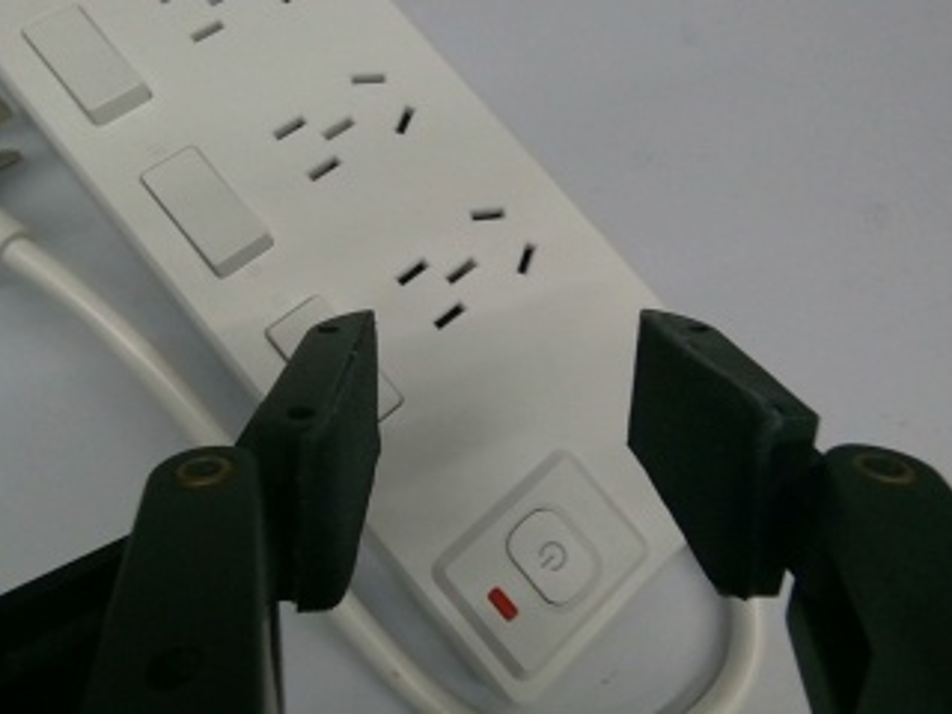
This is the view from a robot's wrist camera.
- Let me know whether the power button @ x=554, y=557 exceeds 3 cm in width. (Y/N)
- N
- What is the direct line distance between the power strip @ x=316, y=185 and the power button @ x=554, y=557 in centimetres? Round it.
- 9 cm
